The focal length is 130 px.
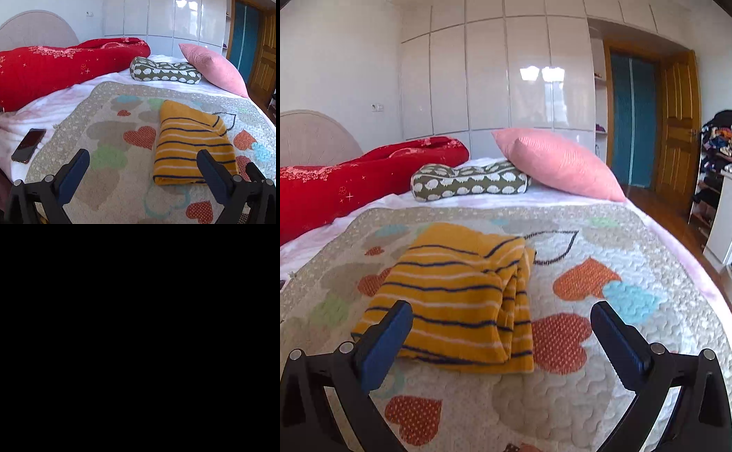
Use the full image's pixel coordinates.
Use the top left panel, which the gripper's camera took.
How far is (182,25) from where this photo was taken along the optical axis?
1633 mm

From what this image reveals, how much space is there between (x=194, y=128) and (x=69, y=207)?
0.335m

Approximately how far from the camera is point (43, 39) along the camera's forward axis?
1021mm

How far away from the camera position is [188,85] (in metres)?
0.679

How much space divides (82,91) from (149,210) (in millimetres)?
579

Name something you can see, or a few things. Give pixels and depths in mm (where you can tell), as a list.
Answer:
- round headboard [25, 34]
- rolled red blanket [59, 69]: 537 mm
- dark phone [29, 145]

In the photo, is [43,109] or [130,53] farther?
[130,53]

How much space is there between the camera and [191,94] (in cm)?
58.5

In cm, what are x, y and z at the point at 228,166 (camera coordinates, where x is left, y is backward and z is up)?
(-19.0, -20.9, -11.6)

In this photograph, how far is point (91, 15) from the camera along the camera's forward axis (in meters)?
1.589

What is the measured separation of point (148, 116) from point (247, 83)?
3330 millimetres

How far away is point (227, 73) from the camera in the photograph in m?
0.518

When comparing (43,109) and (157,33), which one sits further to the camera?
(157,33)

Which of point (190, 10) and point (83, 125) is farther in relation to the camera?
point (190, 10)

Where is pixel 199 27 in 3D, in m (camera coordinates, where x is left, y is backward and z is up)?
(-0.933, -1.580, 1.318)

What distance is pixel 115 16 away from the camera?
1.815 metres

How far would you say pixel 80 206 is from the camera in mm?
187

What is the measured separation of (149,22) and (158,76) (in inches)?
64.97
